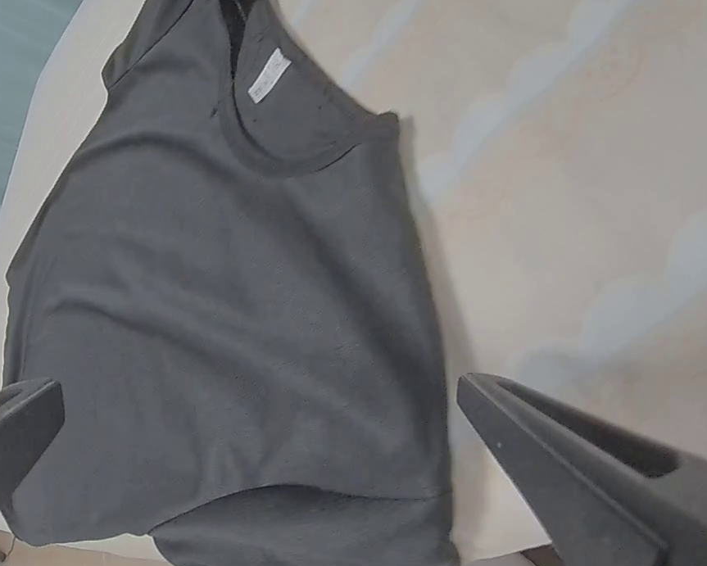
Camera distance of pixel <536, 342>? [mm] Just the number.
128
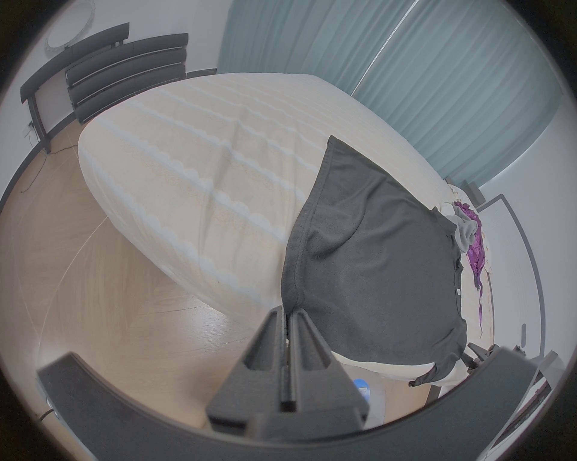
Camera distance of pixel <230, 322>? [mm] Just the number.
471
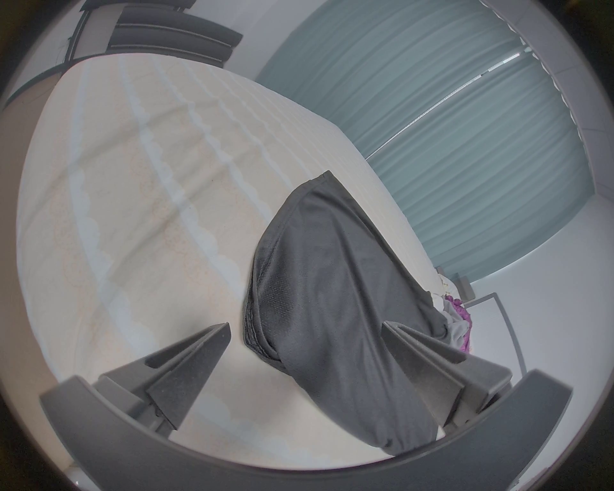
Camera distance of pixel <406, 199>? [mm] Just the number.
1366
